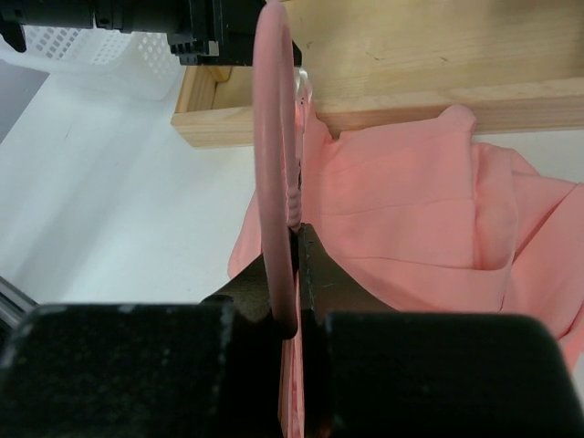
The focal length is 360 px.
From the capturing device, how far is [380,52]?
0.407 metres

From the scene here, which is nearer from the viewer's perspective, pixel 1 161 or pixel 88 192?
pixel 88 192

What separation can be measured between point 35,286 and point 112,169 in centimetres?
17.5

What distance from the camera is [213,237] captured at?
15.37 inches

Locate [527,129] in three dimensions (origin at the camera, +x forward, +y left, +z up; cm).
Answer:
(32.8, -21.5, 8.5)

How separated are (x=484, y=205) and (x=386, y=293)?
3.69 inches

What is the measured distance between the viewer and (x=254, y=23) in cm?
27.1

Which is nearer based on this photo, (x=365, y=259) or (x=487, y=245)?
(x=487, y=245)

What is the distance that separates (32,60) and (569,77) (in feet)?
1.958

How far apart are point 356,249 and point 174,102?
339 millimetres

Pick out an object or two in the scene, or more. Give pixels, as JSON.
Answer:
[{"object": "hanger", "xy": [274, 137]}]

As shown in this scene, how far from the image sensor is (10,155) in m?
0.547

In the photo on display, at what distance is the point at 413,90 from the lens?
37.8 cm

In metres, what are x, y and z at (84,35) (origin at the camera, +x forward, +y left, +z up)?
(0.572, 0.343, 0.301)

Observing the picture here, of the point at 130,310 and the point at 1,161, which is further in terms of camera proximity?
the point at 1,161

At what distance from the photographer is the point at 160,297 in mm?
385

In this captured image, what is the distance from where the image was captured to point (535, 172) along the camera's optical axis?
28.0 centimetres

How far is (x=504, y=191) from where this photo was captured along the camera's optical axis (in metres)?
0.249
